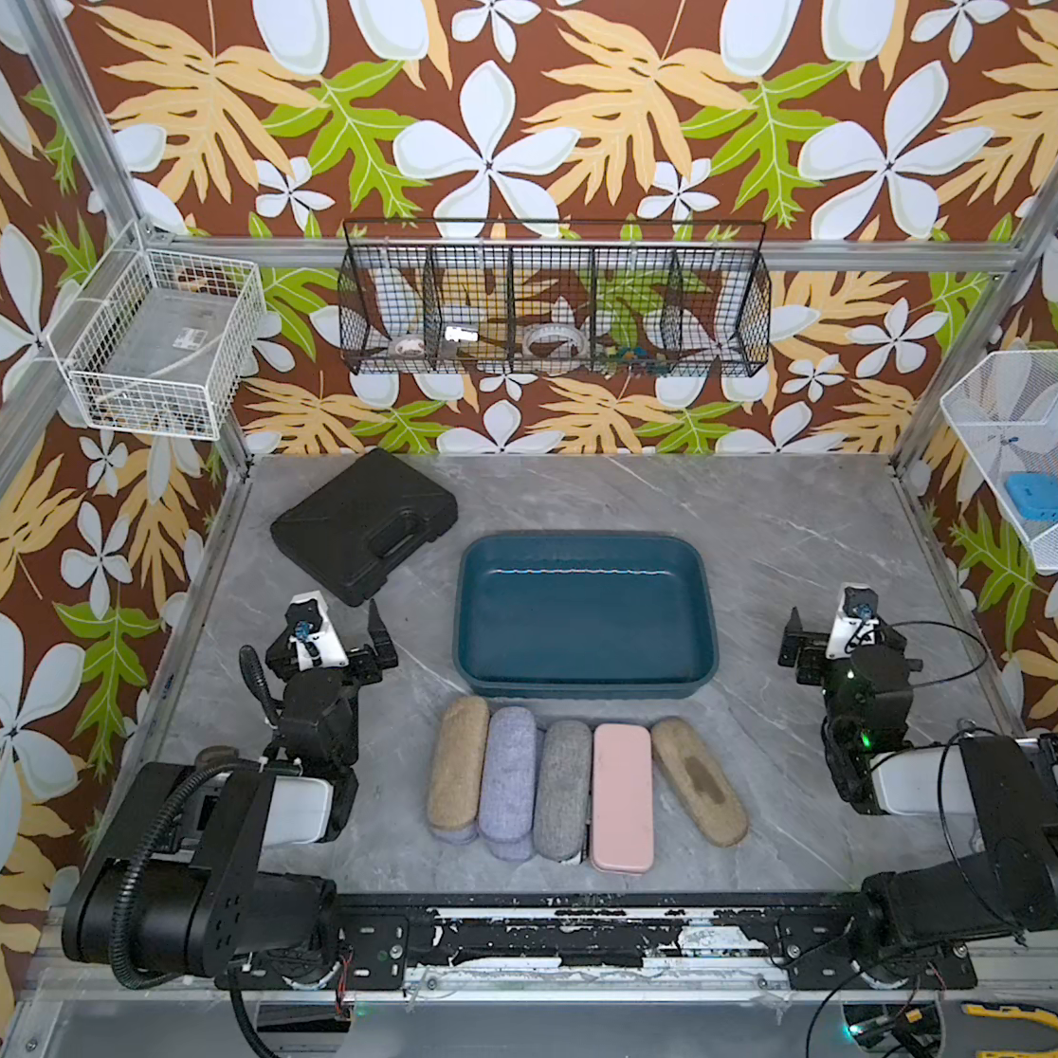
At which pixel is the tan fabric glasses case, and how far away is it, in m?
(461, 744), 0.838 m
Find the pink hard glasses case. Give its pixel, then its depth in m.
(623, 752), 0.835 m
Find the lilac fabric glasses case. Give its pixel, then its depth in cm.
(506, 796), 79.8 cm
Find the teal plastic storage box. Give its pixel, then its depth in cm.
(609, 611), 103.3 cm
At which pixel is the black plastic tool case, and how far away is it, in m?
(346, 534), 1.058 m
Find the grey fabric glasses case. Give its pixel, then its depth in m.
(563, 787), 0.806 m
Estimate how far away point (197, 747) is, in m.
0.905
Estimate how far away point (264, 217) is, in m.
0.925
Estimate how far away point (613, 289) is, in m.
0.978
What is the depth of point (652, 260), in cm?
94.3
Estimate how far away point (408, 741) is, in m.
0.912
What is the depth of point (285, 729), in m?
0.658
